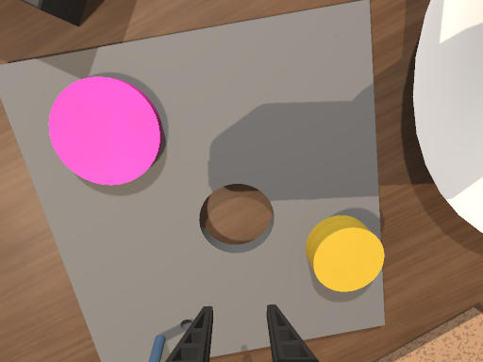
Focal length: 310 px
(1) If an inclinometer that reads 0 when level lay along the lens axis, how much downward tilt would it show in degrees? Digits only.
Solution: 73
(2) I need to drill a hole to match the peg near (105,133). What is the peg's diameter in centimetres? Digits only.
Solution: 5.4
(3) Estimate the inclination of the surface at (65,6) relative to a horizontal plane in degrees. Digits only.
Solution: 90
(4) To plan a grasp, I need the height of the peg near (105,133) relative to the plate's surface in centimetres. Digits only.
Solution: 0.8
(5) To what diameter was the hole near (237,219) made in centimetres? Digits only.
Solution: 4.3
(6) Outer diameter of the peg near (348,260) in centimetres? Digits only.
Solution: 4.0
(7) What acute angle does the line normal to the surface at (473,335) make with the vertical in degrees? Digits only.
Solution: 14
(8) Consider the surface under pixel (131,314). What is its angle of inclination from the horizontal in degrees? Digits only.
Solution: 0
